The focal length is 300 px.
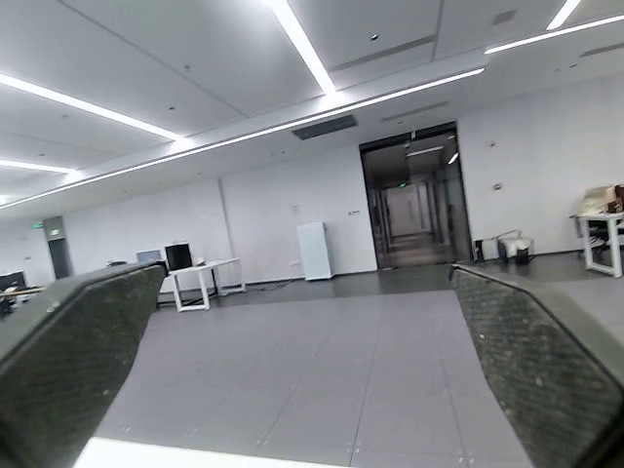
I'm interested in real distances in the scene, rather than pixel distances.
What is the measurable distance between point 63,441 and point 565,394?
11.4 centimetres

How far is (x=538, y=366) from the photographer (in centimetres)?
6.7

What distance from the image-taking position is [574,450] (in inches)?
2.43

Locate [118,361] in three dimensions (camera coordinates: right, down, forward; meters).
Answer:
(-0.051, 0.030, 0.079)

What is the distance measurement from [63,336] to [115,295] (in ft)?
0.044

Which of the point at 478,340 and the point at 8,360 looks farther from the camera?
the point at 478,340

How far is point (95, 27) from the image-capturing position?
2.036 m

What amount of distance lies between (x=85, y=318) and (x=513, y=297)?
0.336 ft

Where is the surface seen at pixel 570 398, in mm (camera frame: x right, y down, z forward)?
(55, 31, 62)

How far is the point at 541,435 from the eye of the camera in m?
0.069

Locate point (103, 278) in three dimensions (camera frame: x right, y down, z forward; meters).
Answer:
(-0.052, 0.007, 0.074)

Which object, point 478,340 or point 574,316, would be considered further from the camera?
point 478,340

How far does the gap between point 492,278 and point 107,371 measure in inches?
4.07

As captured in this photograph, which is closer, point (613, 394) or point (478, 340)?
point (613, 394)

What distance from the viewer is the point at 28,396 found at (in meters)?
0.062

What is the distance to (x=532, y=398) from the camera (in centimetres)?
7.0

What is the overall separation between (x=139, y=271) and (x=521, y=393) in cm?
10.6

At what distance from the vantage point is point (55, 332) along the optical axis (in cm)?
6.6

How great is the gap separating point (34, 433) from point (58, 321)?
2.4cm

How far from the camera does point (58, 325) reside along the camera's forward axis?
6.6 centimetres

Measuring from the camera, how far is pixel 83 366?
0.072 metres
